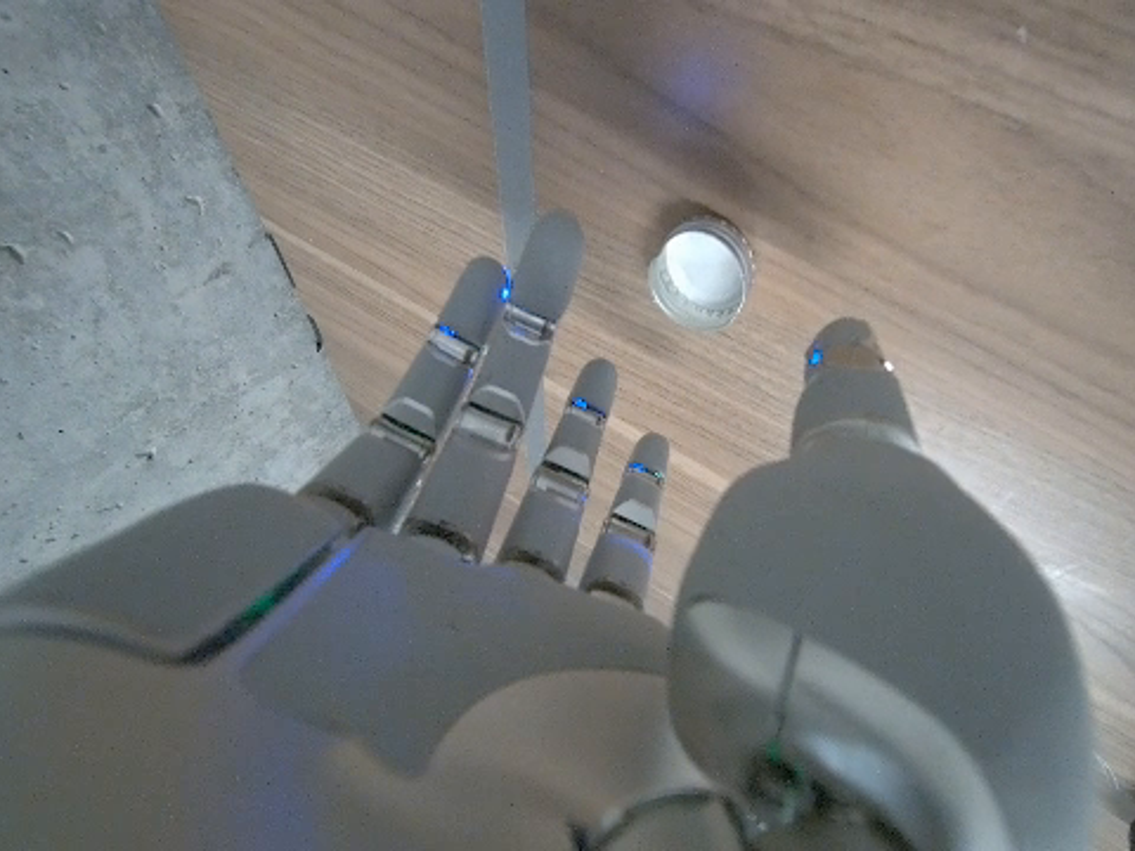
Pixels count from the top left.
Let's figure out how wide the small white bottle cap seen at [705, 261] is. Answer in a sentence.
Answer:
To grasp the small white bottle cap seen at [705, 261], the gripper must open about 3.5 cm.
